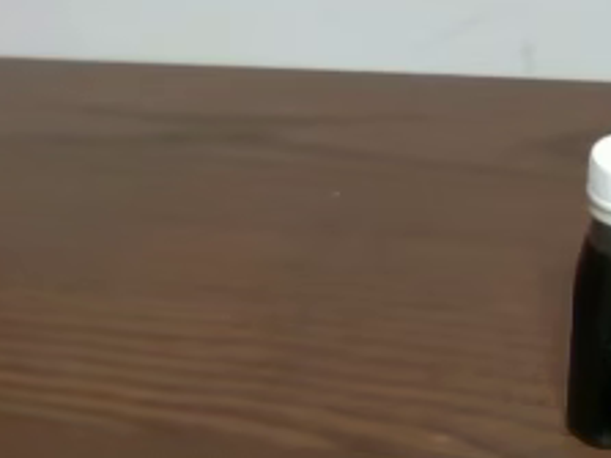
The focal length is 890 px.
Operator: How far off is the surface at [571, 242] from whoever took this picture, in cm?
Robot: 43.0 cm.
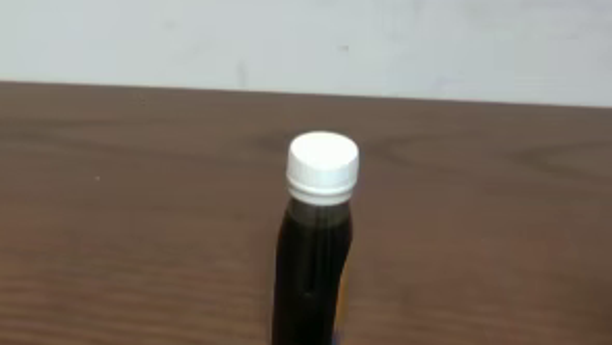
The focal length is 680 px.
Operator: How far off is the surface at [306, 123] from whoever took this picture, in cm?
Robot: 57.0 cm.
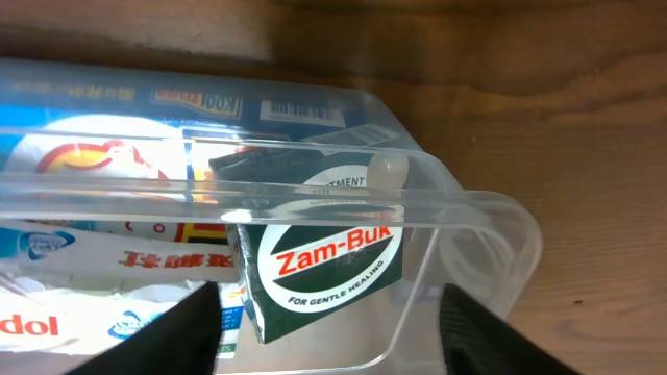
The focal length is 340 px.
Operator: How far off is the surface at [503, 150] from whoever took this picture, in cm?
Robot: 18.1 cm.
